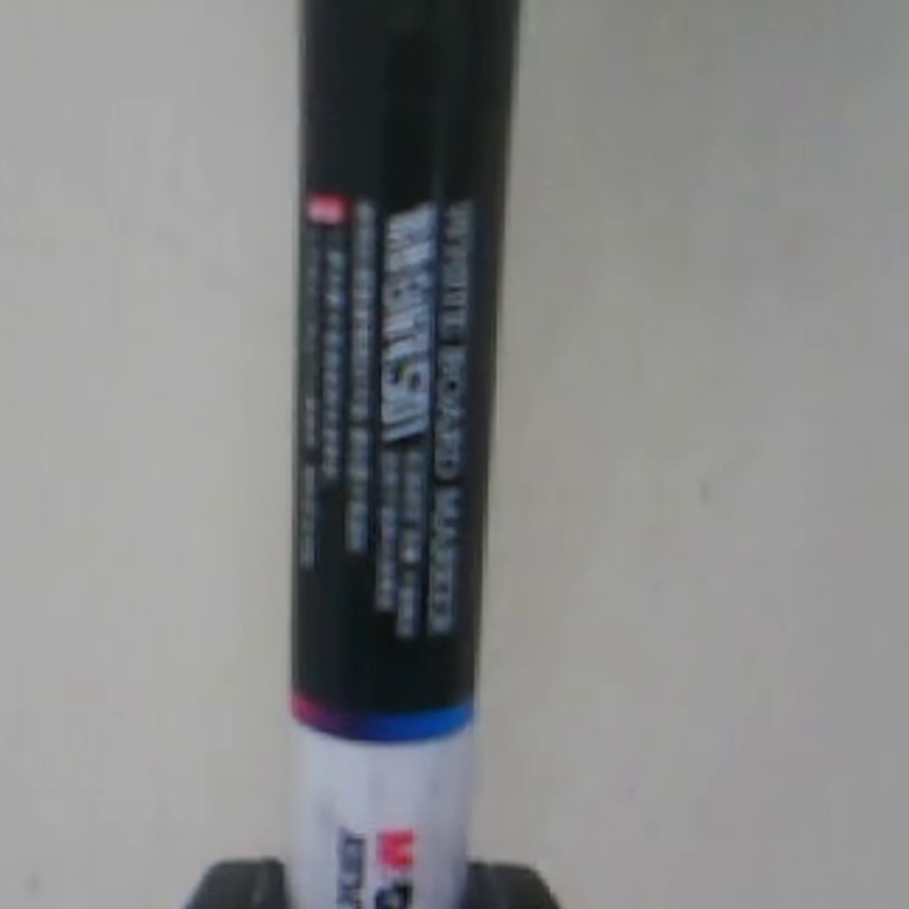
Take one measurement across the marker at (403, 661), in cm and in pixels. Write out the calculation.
True size ≈ 1.3 cm
Endpoints: (293, 659), (475, 663)
Size in the image = √((475 − 293)² + (663 − 659)²) = 182 px
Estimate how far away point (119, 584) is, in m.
0.163
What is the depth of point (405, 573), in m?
0.093
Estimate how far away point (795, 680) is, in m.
0.141
